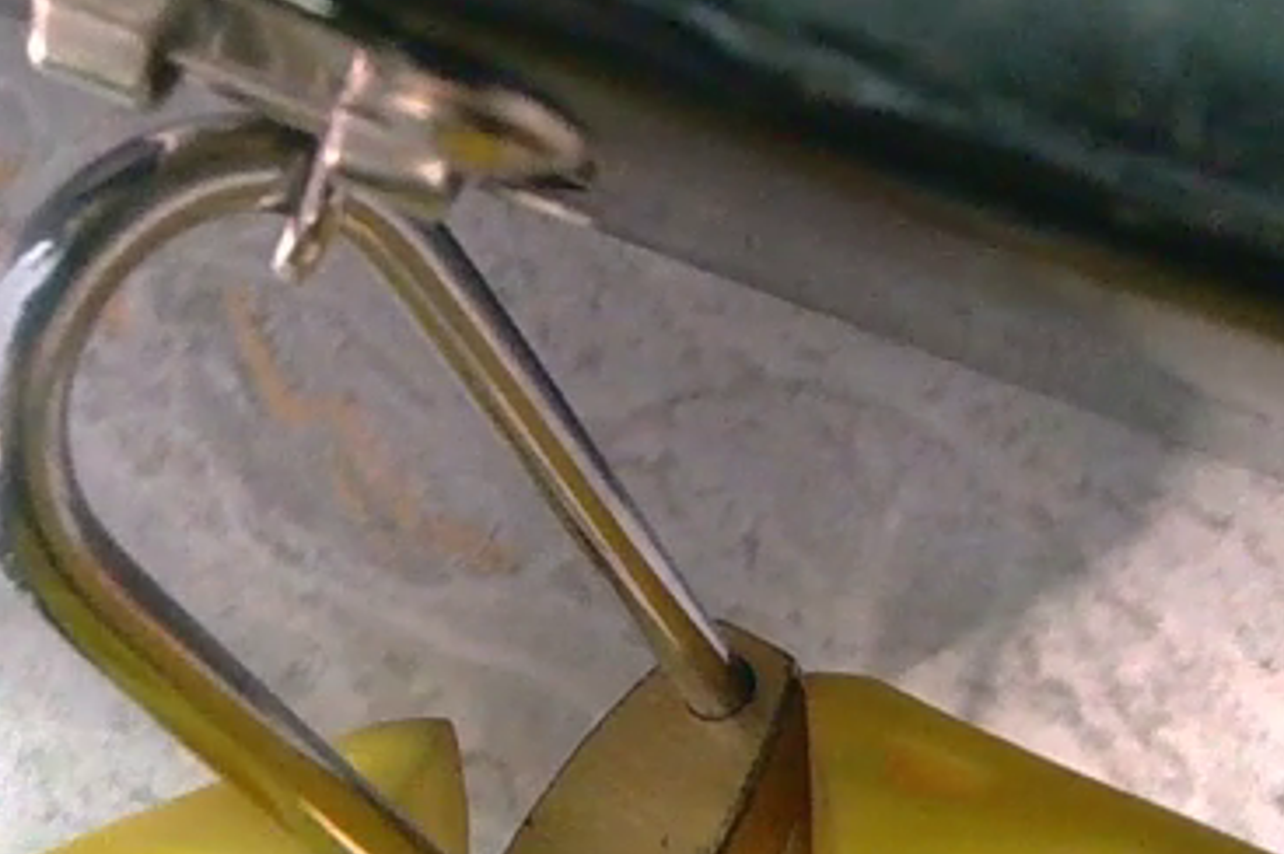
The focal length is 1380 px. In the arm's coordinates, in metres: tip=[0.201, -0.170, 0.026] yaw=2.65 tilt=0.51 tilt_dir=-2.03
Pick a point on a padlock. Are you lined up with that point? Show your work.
Padlock: at (666, 852)
Going straight down, the gripper lands at: (613, 792)
Offset right in the image ≈ 0.003 m
Offset up in the image ≈ -0.002 m
Image right, in the arm's axes = (cos(yaw), sin(yaw)) = (cos(2.65), sin(2.65)) = (-0.882, 0.472)
Image up, in the arm's axes = (-sin(yaw), cos(yaw)) = (-0.472, -0.882)
Move = offset right × image right + offset up × image up = 0.003 × (-0.882, 0.472) + (-0.002) × (-0.472, -0.882) = (-0.002, 0.003) m
Goal = tip + move = (0.201, -0.170) + (-0.002, 0.003) = (0.199, -0.167) m
Length of the move = √((-0.002)² + 0.003²) = 0.004 m
Lined up (within 0.02 m)? 0.004 < 0.02, so yes
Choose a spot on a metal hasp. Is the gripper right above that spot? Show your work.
Metal hasp: at (211, 29)
Going straight down, the gripper lands at: (613, 792)
Offset right in the image ≈ -0.015 m
Offset up in the image ≈ 0.042 m
Image right, in the arm's axes = (cos(yaw), sin(yaw)) = (cos(2.65), sin(2.65)) = (-0.882, 0.472)
Image up, in the arm's axes = (-sin(yaw), cos(yaw)) = (-0.472, -0.882)
Move = offset right × image right + offset up × image up = -0.015 × (-0.882, 0.472) + 0.042 × (-0.472, -0.882) = (-0.007, -0.044) m
Goal = tip + move = (0.201, -0.170) + (-0.007, -0.044) = (0.194, -0.214) m
Length of the move = √((-0.007)² + (-0.044)²) = 0.045 m
Lined up (within 0.02 m)? 0.045 ≥ 0.02, so no
